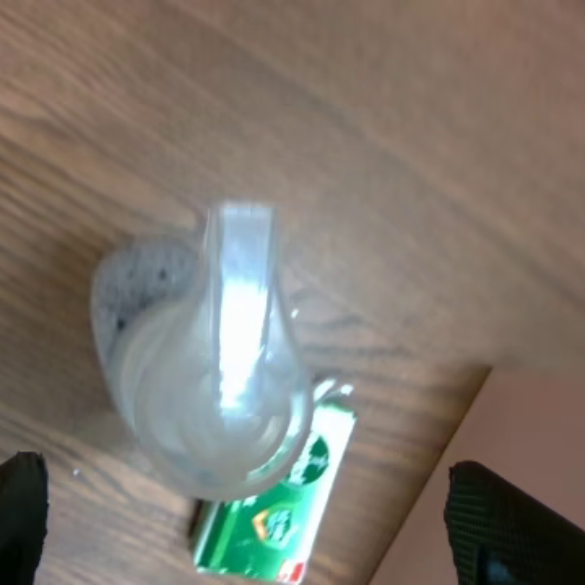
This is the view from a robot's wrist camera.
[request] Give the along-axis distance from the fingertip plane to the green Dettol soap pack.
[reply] 10.0 cm
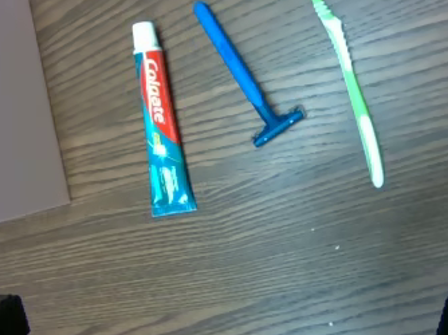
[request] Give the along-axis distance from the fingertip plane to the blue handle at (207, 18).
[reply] 25.8 cm
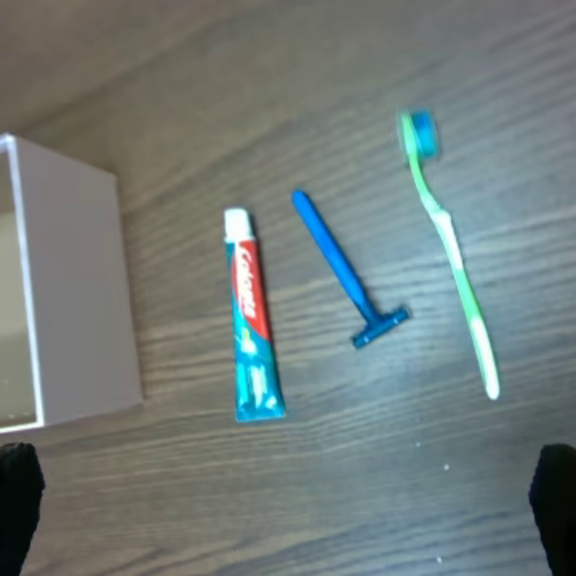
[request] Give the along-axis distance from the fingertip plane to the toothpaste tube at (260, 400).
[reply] 21.8 cm
